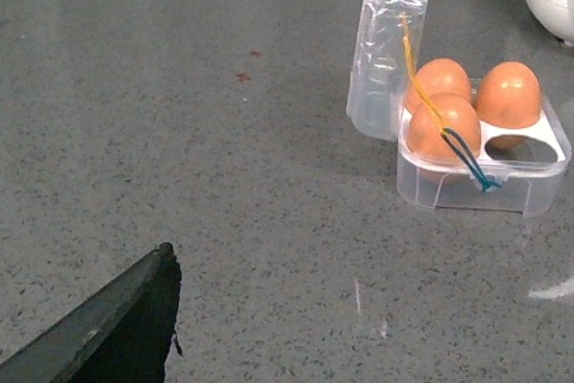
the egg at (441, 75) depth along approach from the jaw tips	24.1 cm
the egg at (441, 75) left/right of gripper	right
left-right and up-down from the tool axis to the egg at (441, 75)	right: 4.2 cm and down: 6.4 cm
